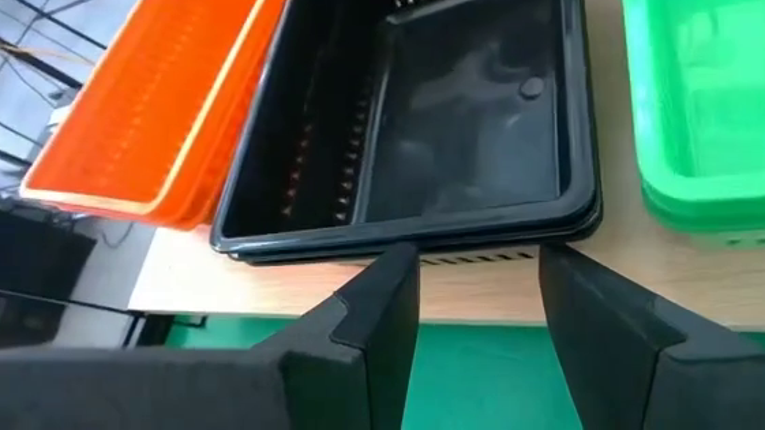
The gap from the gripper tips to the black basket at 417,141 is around 102 mm.
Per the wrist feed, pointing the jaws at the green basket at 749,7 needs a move up.
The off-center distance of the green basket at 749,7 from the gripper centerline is 101 mm right.
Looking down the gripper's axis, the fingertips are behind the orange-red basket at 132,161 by 130 mm.
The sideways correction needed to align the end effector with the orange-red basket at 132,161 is 176 mm left.
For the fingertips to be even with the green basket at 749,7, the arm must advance 74 mm.
